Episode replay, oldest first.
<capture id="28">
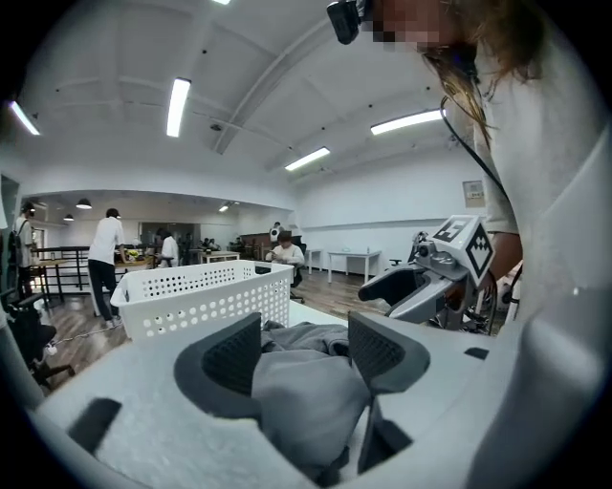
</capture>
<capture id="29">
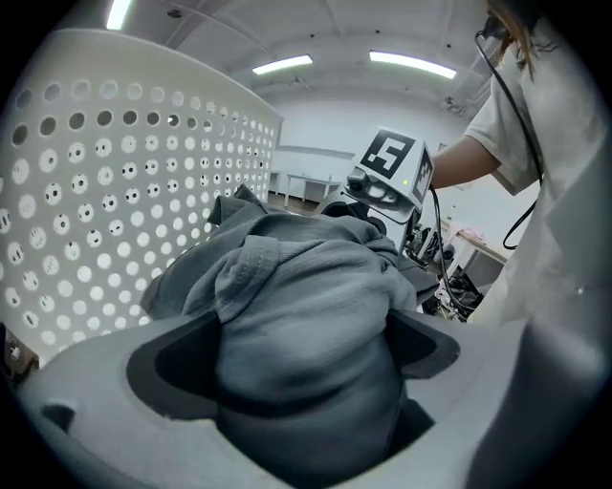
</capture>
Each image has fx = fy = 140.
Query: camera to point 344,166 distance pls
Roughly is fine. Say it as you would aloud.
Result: Three hundred thirty-nine centimetres.
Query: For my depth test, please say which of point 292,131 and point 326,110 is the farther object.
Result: Point 292,131.
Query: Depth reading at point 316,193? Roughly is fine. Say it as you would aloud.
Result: Four hundred three centimetres.
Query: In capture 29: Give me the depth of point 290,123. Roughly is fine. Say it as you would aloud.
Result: Three hundred thirty centimetres.
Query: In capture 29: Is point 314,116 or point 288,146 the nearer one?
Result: Point 314,116.
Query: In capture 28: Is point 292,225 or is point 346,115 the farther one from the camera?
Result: Point 292,225.
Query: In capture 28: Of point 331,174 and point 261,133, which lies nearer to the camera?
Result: Point 261,133.
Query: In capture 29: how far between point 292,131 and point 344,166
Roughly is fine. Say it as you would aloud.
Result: One hundred seventy-seven centimetres.
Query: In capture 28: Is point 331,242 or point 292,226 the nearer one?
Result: Point 331,242.
